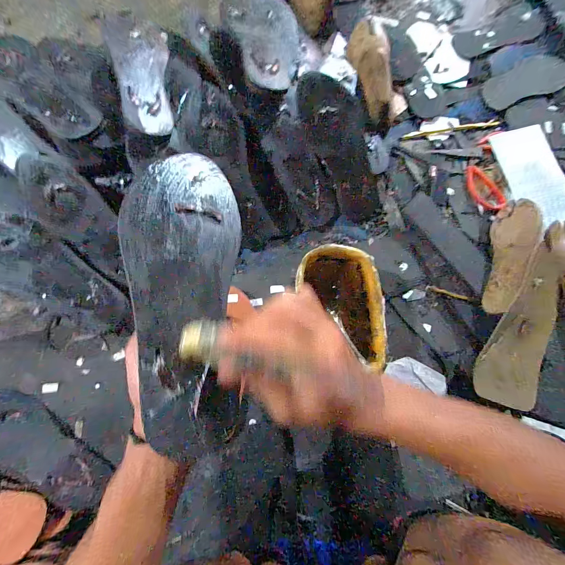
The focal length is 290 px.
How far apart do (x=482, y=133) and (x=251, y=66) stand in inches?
19.01

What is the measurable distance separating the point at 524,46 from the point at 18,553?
122.1 centimetres

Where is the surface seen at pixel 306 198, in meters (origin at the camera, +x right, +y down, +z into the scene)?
(0.043, -0.149, 0.509)

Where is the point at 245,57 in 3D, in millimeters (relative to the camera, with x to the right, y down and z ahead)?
(-57, -345, 439)

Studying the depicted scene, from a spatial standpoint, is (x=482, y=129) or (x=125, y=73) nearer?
(x=125, y=73)

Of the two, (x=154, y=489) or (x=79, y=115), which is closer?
(x=154, y=489)

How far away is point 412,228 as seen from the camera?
538 millimetres

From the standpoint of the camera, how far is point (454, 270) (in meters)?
0.52

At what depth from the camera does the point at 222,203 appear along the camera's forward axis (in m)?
0.27

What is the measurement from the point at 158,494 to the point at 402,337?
1.424 feet

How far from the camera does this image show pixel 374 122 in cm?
52.9

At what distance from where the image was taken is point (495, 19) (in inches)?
24.86

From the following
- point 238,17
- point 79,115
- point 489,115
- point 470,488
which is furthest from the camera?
point 489,115

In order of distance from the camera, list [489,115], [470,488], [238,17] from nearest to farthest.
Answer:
[470,488], [238,17], [489,115]

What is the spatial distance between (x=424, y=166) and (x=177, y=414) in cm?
57.9

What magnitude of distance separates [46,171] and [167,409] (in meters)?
0.41

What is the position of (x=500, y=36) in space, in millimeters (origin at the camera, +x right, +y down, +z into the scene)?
(472, -531, 619)

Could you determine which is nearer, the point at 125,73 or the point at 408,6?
the point at 125,73

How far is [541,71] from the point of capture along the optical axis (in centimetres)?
60.0

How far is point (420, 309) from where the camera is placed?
0.52 meters

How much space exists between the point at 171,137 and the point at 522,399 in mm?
728

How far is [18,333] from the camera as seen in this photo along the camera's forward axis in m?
0.50

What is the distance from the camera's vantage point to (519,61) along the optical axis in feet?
1.98
